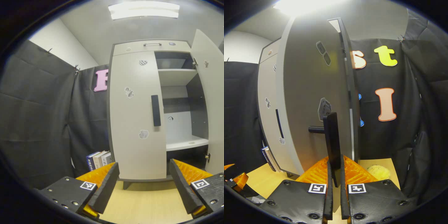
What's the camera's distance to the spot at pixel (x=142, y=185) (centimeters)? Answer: 48.2cm.
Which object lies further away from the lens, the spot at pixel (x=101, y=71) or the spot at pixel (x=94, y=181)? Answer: The spot at pixel (x=101, y=71).
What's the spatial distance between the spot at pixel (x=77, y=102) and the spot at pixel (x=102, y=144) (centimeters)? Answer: 66.0cm.
